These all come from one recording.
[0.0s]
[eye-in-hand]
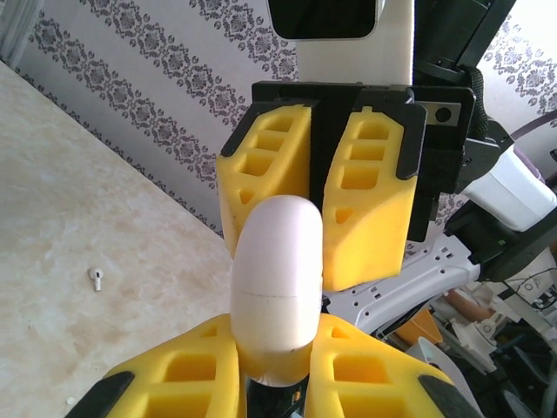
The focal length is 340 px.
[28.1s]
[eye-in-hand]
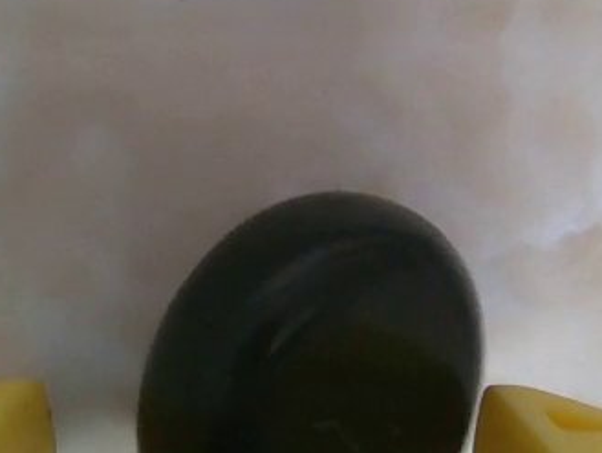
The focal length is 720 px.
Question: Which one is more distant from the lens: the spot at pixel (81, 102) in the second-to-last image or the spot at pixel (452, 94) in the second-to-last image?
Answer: spot at pixel (81, 102) in the second-to-last image

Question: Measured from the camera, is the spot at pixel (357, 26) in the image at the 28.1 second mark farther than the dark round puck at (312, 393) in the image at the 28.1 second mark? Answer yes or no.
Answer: yes

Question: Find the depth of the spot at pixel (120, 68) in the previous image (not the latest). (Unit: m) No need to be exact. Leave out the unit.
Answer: 0.70

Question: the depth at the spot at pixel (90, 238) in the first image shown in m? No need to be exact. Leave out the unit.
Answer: 0.49

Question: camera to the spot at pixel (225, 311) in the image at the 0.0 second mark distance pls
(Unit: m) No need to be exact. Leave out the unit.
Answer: 0.56

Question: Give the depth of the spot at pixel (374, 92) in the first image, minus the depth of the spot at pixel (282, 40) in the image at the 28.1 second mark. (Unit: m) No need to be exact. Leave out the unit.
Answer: 0.03

